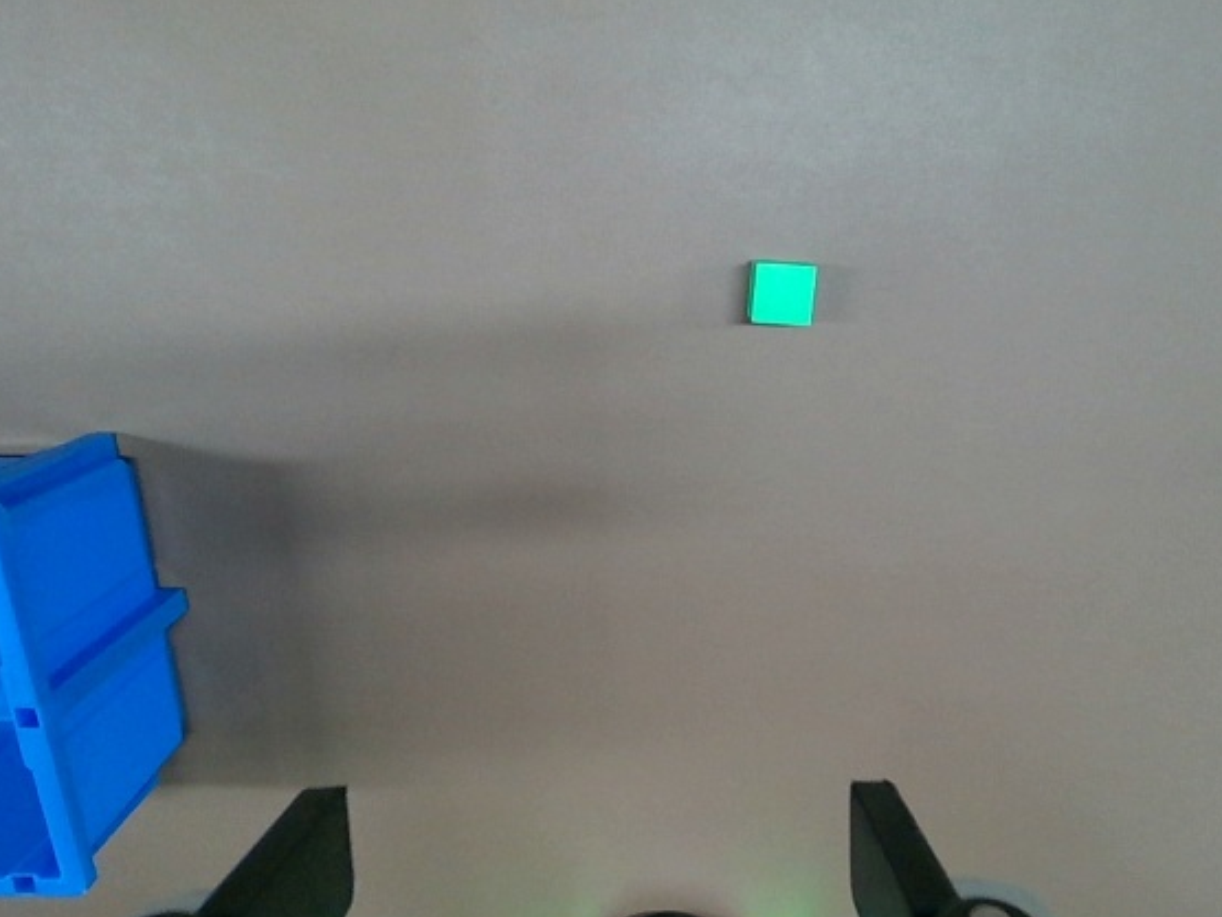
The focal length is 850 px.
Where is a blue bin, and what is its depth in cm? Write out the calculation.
Position in the image: (64, 691)
Opposite edges: (68, 445), (68, 893)
Apparent span = 893 - 445 = 448 px
True span ≈ 27.1 cm
Distance from the camera = focal length * true span / apparent span = 850 * 27.1 / 448 = 51.4 cm
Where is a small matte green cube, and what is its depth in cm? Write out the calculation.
Position in the image: (781, 286)
Opposite edges: (750, 292), (814, 295)
Apparent span = sqrt((814 - 750)^2 + (295 - 292)^2) = 64 px
True span ≈ 3.7 cm
Distance from the camera = focal length * true span / apparent span = 850 * 3.7 / 64 = 49.1 cm
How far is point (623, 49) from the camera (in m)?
0.48
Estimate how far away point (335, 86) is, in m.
0.50
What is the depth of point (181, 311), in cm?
54.3
